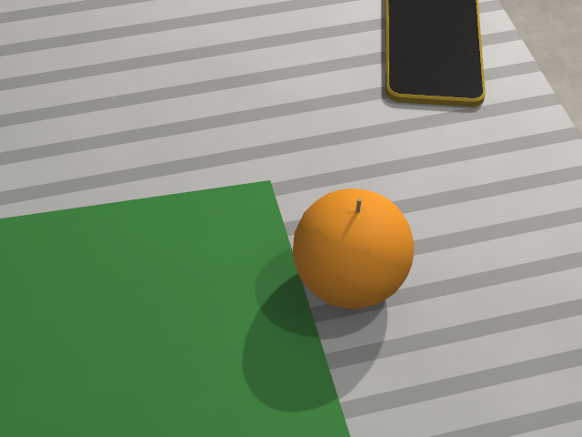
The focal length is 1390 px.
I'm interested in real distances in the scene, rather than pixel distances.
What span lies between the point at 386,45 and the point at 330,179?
138 millimetres

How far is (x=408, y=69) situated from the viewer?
101.3cm

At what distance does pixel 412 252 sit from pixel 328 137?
154 millimetres

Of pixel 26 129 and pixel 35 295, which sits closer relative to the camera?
pixel 35 295

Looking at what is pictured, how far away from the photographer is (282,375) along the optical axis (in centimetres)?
83.6

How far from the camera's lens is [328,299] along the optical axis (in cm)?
84.5

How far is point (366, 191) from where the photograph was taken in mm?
854

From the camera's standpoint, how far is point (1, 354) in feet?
2.745

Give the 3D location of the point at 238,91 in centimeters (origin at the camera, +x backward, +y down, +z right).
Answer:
(-100.1, -9.1, -3.8)

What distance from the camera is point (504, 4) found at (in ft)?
6.838

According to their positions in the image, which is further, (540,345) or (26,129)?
(26,129)

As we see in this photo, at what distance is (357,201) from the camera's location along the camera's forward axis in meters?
0.827

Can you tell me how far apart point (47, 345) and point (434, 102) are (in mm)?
335

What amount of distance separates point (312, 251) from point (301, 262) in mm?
14

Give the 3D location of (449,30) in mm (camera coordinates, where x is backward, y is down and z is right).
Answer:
(-1044, -141, 119)

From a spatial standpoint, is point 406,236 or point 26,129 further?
point 26,129

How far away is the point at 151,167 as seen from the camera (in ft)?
3.107

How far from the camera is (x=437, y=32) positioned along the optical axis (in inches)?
41.04

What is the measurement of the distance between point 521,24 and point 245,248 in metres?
1.249

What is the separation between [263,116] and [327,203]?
0.529 ft

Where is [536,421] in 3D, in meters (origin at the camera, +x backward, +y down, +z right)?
(-0.826, 0.120, 0.146)
